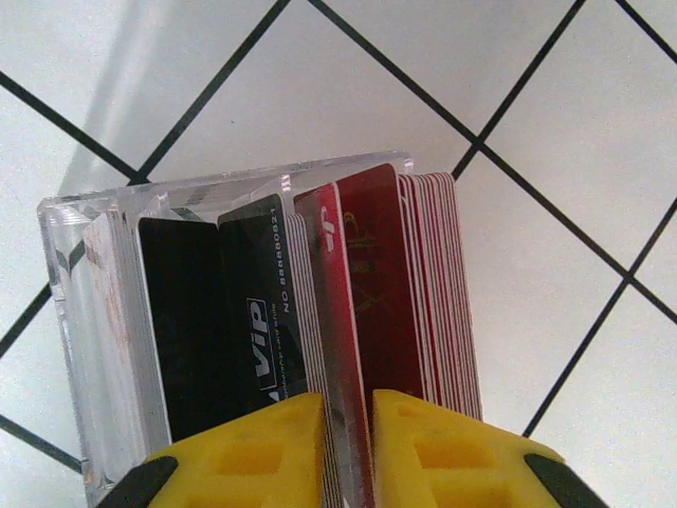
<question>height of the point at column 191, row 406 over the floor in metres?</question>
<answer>0.057 m.</answer>
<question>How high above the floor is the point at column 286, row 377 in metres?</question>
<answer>0.058 m.</answer>
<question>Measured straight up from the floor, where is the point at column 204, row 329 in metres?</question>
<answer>0.044 m.</answer>
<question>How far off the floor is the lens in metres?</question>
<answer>0.170 m.</answer>
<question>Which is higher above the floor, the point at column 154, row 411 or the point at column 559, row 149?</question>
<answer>The point at column 154, row 411.</answer>
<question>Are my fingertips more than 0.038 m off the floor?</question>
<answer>Yes.</answer>
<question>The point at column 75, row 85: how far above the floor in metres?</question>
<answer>0.000 m.</answer>
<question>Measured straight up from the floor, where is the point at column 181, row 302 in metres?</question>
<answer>0.053 m.</answer>
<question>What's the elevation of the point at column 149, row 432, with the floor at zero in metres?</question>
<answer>0.058 m.</answer>
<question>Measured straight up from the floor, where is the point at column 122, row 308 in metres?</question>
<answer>0.057 m.</answer>
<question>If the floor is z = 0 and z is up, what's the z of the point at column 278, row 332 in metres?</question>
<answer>0.057 m.</answer>
